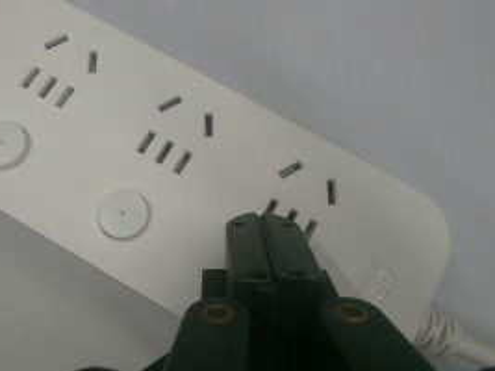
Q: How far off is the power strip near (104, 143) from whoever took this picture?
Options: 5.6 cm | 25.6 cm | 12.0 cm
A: 12.0 cm
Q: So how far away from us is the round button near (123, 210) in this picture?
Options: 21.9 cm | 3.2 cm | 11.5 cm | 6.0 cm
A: 11.5 cm
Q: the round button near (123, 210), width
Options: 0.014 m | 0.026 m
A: 0.014 m
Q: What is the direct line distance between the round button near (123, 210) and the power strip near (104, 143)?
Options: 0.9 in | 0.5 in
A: 0.9 in
